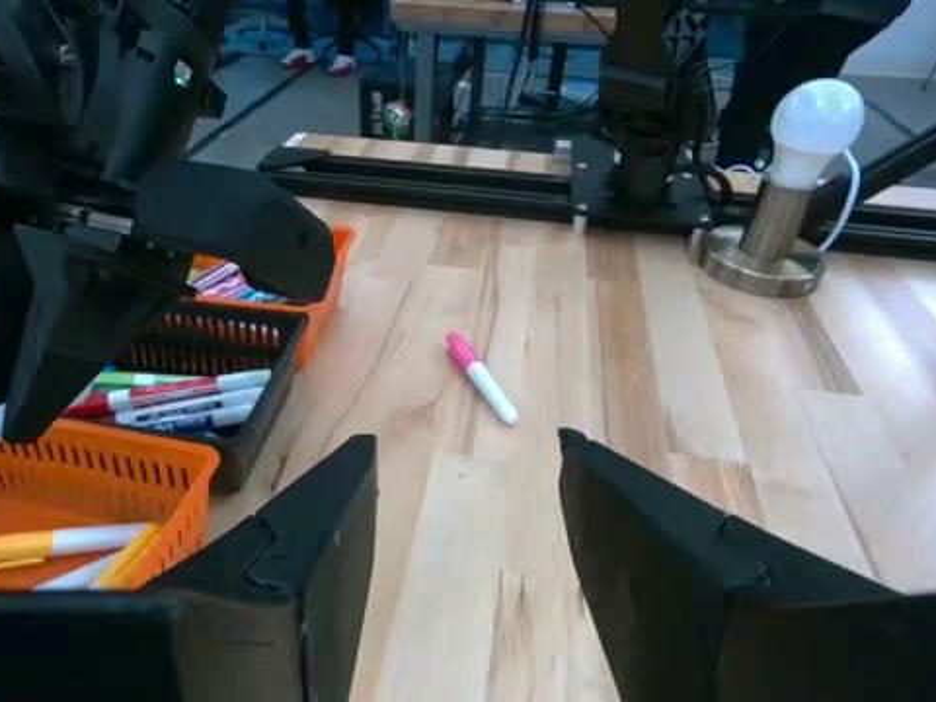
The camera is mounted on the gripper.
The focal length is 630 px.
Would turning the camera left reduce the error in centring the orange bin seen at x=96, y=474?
Yes
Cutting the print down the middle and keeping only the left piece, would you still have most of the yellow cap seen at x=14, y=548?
Yes
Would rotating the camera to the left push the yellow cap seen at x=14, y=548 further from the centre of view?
No
